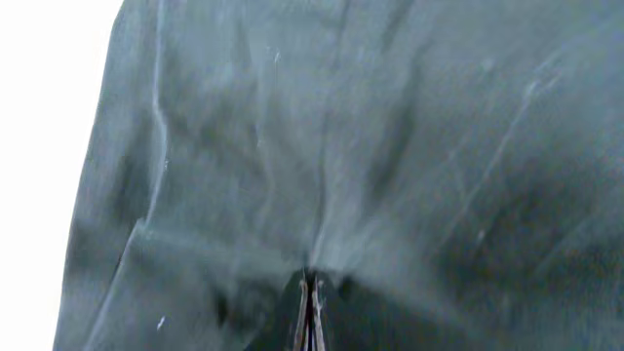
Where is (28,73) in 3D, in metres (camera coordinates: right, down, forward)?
(-0.096, -0.035, 0.106)

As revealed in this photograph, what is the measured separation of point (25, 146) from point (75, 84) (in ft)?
0.085

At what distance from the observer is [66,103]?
107 millimetres

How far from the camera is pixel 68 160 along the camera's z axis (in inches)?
4.17

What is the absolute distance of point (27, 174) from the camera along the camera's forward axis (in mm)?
103

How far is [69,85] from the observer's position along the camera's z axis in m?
0.107

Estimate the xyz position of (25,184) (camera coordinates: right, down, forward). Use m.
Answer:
(-0.094, 0.003, 0.103)

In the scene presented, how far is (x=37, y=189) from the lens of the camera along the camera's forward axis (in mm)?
103

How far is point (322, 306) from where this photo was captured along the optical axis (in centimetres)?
7.1

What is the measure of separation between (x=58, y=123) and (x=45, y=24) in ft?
0.115

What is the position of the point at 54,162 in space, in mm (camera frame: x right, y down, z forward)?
(-87, -5, 105)

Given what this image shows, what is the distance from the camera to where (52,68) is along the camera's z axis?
10.7 centimetres

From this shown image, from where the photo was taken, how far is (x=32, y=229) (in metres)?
0.102

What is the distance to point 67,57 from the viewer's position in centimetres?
10.8
